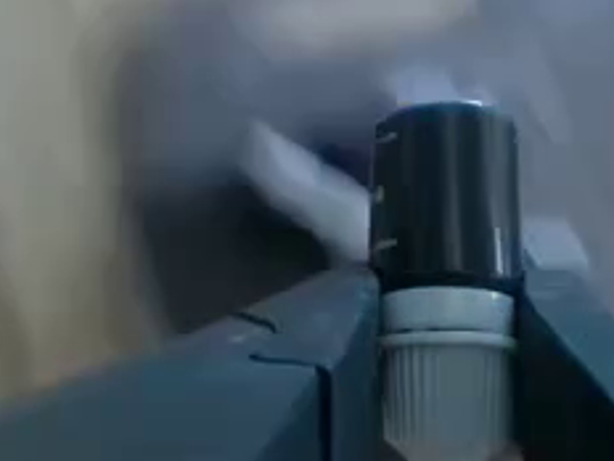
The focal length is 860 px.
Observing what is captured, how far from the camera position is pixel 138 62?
23.7 cm

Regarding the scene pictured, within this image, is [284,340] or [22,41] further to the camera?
[22,41]

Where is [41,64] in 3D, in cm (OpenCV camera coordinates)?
(-7.0, -4.4, 22.7)

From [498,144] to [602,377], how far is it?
0.123ft

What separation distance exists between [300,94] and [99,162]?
62 millimetres

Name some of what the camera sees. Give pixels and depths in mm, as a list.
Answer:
- small dark-capped bottle (448,274): 95 mm

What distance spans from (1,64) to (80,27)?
0.024 meters

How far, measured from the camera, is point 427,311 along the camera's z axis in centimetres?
9.4

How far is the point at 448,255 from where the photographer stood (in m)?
0.096

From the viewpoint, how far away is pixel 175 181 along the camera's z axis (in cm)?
22.8

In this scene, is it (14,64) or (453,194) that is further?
(14,64)

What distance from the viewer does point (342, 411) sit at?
72mm

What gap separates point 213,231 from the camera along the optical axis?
0.226 m

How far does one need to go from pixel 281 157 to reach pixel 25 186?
63mm

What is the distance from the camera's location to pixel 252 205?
232 millimetres

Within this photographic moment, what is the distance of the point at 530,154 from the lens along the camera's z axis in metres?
0.268

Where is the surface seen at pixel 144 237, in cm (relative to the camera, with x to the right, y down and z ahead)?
(-4.0, 0.1, 22.0)

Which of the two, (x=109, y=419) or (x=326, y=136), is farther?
(x=326, y=136)
